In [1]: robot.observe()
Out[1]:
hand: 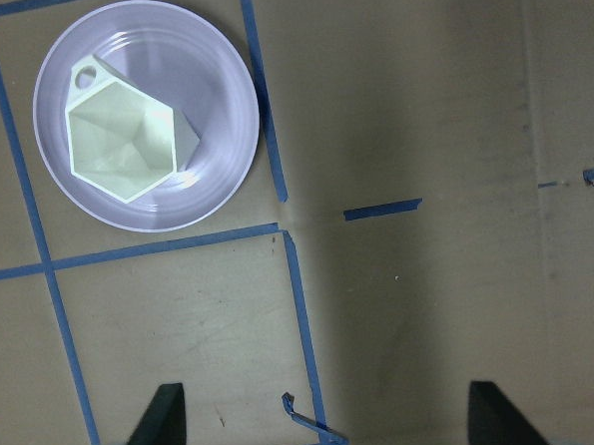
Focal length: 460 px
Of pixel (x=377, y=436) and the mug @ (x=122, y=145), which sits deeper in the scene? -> pixel (x=377, y=436)
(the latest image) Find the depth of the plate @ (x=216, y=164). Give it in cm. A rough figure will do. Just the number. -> 43
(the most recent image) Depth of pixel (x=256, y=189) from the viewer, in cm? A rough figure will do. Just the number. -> 44
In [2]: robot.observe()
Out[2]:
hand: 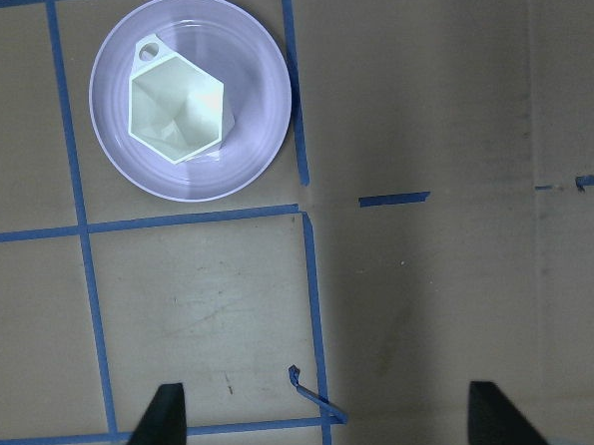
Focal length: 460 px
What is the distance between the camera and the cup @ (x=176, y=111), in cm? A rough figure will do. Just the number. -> 46
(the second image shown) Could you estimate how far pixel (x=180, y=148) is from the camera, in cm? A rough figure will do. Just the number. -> 45
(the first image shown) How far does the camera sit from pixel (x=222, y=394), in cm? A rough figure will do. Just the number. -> 48
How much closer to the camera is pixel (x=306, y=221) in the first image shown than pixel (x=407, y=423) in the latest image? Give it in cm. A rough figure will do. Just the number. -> 7
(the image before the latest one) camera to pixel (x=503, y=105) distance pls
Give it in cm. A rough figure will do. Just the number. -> 42
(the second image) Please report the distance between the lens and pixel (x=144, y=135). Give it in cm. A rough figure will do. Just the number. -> 40
